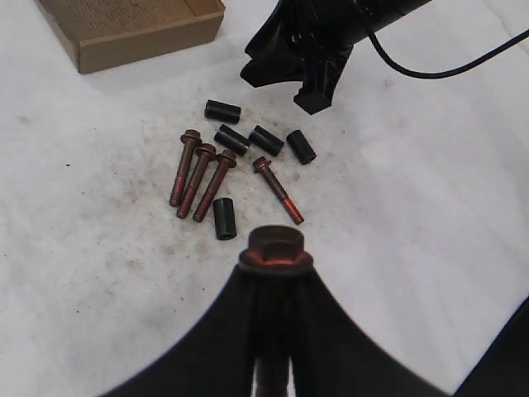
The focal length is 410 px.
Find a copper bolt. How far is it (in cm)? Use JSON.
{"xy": [192, 140], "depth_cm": 37.6}
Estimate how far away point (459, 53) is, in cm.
61.9
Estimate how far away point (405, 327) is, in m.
0.379
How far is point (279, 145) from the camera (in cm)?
40.6
